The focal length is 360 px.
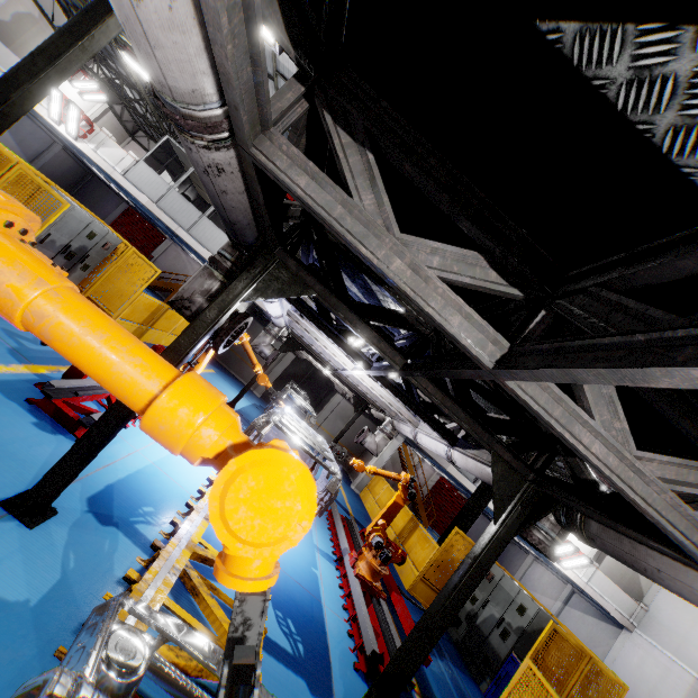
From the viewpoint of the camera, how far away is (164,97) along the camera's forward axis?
181cm

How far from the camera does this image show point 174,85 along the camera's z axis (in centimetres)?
168

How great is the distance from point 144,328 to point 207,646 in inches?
437

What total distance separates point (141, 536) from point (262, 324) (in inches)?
713

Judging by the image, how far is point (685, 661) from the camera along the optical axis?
1715cm

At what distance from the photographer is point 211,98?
5.84 feet

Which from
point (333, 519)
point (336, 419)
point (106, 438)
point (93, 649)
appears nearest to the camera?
point (93, 649)

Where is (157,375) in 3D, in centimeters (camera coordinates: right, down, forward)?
(-46, 7, 87)

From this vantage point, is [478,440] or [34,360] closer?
[478,440]

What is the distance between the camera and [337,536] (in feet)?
29.2

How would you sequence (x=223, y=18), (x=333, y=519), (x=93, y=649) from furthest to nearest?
(x=333, y=519) > (x=93, y=649) > (x=223, y=18)

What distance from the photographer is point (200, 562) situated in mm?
4450

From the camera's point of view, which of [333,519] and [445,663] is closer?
[445,663]

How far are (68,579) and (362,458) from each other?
62.3ft

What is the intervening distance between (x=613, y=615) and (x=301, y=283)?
26057 mm

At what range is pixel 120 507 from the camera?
14.3ft

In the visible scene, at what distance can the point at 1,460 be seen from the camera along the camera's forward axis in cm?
363

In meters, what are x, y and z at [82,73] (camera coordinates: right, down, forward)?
(-16.97, -17.53, 22.75)

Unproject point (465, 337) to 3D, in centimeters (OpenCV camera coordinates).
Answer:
(71, -7, 219)

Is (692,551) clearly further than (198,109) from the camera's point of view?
Yes

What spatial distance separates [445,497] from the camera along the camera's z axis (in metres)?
31.0

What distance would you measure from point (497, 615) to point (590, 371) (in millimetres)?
10308

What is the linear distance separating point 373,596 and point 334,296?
20.3 feet
